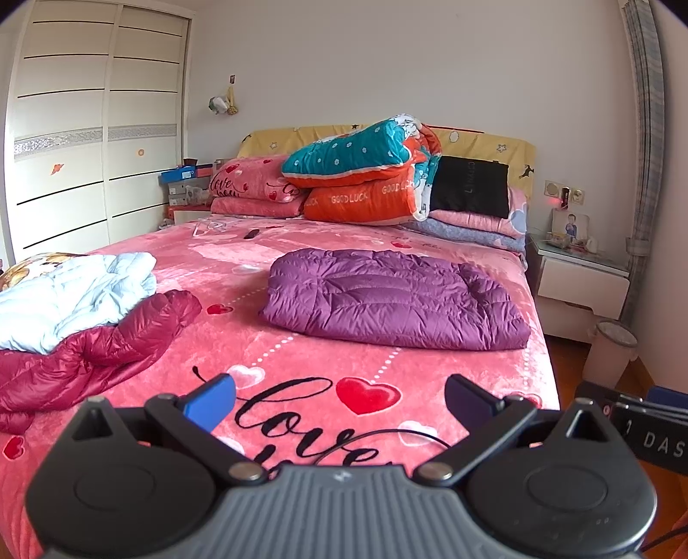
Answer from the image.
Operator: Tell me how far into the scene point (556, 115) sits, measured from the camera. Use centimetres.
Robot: About 130.7cm.
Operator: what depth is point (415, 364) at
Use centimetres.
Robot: About 48.0cm.
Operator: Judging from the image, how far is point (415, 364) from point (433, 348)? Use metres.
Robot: About 0.060m.
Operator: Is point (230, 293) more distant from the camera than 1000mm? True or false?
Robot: False.
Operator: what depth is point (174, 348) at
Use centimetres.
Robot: About 47.4cm.
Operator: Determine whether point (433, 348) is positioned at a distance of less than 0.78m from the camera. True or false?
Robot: True.
